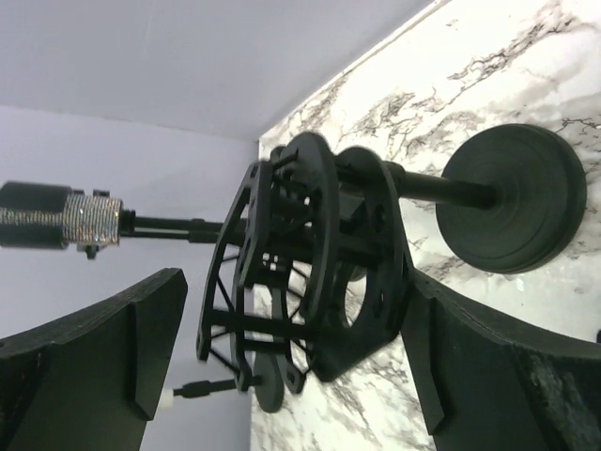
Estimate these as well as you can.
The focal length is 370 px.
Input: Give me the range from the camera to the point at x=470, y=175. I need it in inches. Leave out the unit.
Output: 11.1
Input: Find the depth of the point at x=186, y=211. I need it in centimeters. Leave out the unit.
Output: 73.2
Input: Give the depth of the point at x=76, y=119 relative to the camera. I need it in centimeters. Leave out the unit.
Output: 65.7
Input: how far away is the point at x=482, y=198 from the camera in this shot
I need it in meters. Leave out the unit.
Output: 0.258
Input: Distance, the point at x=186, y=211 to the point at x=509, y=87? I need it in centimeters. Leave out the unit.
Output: 60.3
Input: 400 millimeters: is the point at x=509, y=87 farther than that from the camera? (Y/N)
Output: N.
